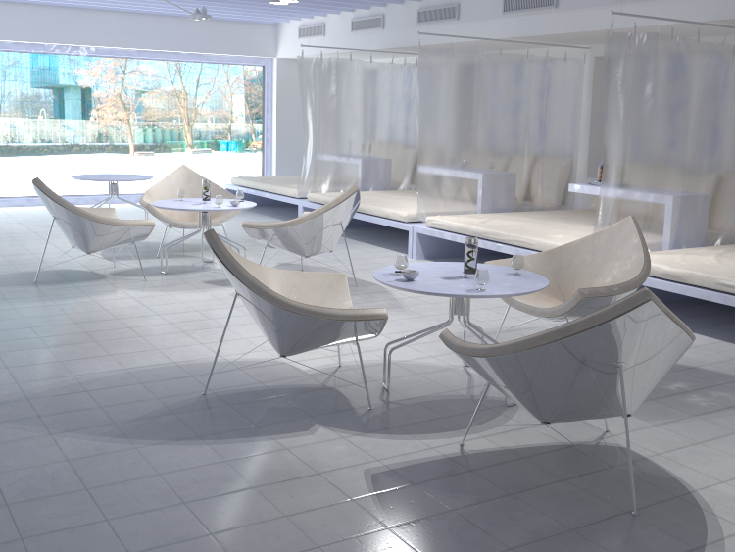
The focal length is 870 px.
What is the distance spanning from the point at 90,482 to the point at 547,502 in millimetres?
1566

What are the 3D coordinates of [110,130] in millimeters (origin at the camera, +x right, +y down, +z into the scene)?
(-3806, -2149, 12864)

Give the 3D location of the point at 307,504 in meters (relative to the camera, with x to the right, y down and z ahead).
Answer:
(-0.20, 0.76, 2.91)

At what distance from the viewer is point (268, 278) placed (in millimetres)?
4296

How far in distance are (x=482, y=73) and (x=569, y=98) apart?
1141 mm

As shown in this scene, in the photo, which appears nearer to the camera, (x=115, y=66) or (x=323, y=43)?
(x=323, y=43)

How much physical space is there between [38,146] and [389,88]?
5.53 meters

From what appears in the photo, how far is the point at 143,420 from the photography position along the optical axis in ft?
12.0

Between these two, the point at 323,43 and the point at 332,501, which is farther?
the point at 323,43

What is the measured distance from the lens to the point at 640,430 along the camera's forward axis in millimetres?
3651

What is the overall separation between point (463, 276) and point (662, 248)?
8.77ft

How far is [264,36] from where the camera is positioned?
471 inches

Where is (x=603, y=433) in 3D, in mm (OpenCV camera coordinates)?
(976, 653, 3607)

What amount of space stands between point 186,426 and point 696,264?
3.40 meters

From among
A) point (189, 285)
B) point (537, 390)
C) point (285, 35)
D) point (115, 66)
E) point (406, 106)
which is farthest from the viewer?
point (115, 66)

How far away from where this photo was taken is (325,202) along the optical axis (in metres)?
9.06

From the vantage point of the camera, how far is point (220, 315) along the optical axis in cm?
549

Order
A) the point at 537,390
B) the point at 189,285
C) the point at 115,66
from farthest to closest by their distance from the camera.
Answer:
1. the point at 115,66
2. the point at 189,285
3. the point at 537,390

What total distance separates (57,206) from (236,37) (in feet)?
20.5

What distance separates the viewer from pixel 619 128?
5.72 metres

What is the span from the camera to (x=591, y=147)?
8.57 metres

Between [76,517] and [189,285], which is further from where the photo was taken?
[189,285]

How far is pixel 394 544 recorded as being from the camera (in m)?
2.65
